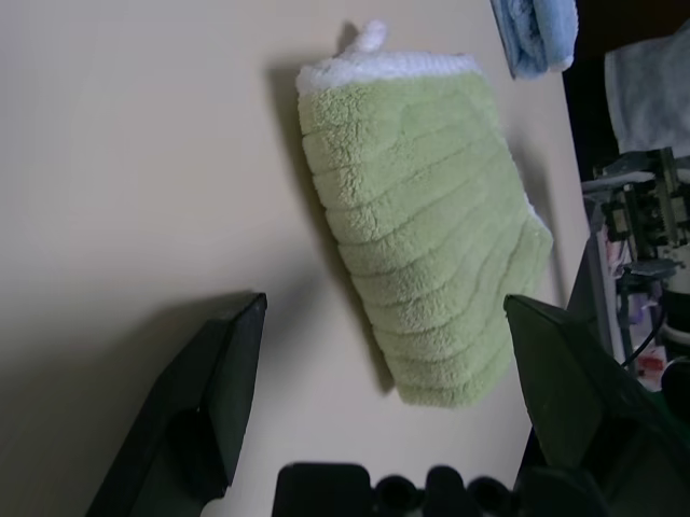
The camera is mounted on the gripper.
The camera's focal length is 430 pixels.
Find any towel. Give the pixel, then the depth in centimeters. -> column 426, row 249, 15.5 cm
Please compute the straight-line distance between pixel column 380, row 135 and pixel column 195, row 263. -> 7.5 cm
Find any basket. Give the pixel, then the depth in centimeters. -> I can't find the basket in this picture.
how far away is pixel column 60, row 483 from the camera in this shot -> 8.9 cm
